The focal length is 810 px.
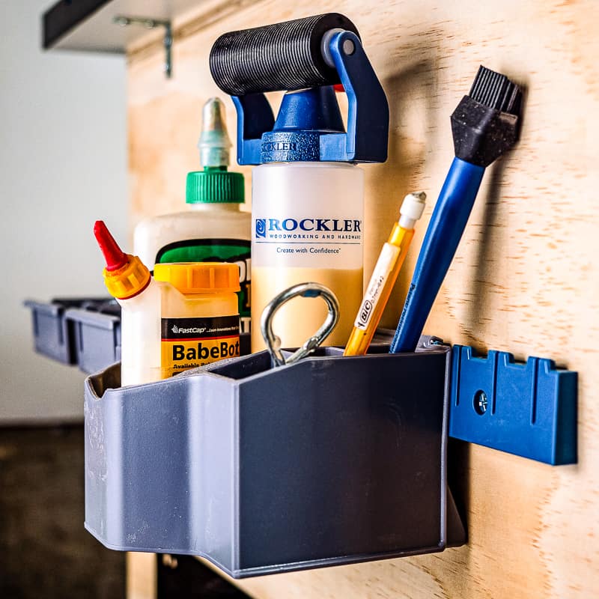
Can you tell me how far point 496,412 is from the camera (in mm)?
371

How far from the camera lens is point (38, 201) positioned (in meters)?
1.43

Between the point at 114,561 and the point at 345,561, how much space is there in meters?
1.10

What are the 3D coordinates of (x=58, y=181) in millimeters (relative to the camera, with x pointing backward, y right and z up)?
(-1446, -430, 211)

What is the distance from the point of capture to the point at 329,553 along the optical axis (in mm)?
367

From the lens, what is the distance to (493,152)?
14.5 inches

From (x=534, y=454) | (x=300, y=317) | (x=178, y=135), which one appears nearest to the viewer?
(x=534, y=454)

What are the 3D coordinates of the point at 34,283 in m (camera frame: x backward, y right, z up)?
(-1.44, -0.47, 0.03)

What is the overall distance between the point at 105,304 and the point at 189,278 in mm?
336

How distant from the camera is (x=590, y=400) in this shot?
0.34 metres

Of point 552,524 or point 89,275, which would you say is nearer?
point 552,524

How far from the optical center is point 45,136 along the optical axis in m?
1.43

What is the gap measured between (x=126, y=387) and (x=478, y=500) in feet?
0.60

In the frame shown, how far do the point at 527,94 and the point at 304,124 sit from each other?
12 centimetres

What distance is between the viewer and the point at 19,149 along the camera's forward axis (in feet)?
4.64

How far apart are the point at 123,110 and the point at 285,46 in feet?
3.66

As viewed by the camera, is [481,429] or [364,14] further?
[364,14]

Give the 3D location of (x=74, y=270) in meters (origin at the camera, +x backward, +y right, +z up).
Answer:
(-1.46, -0.41, 0.05)

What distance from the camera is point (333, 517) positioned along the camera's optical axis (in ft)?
1.20

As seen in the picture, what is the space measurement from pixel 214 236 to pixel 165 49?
1.12ft

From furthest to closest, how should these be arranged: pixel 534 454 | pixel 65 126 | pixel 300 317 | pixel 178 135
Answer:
pixel 65 126 > pixel 178 135 > pixel 300 317 > pixel 534 454

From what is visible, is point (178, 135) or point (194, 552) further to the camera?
point (178, 135)

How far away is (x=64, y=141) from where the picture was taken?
145 cm
